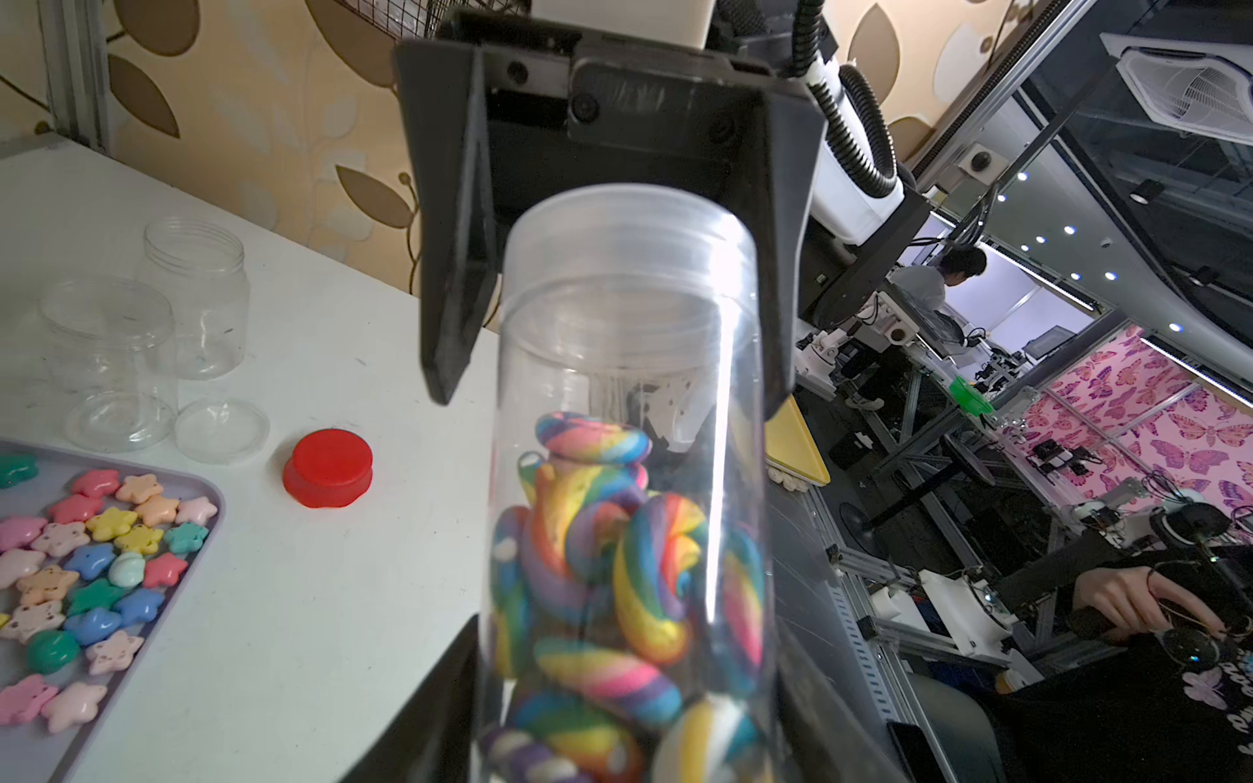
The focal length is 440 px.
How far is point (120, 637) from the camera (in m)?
0.278
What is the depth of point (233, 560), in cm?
34.6
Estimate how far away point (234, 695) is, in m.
0.298
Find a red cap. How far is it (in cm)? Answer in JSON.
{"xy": [328, 474], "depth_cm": 39.9}
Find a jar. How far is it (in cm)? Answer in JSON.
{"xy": [193, 267], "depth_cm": 35.7}
